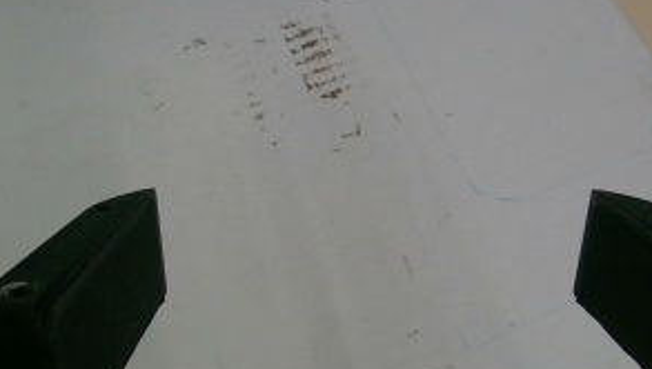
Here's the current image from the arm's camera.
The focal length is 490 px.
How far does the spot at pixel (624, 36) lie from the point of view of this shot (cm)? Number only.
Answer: 39.5
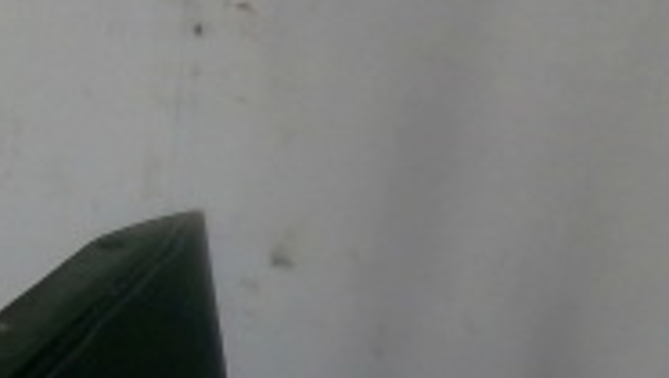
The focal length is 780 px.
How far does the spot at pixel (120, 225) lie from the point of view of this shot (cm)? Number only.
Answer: 27.6
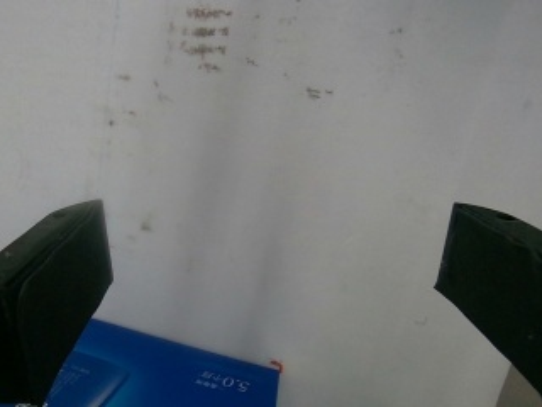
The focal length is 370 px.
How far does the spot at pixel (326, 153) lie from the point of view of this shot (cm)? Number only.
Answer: 23.8
